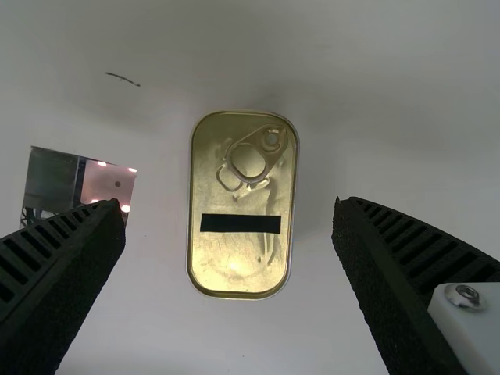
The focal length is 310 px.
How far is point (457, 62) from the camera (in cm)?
20.3
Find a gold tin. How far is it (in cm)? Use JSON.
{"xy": [243, 257], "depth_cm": 16.3}
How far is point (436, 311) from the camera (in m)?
0.061
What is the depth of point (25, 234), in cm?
8.6
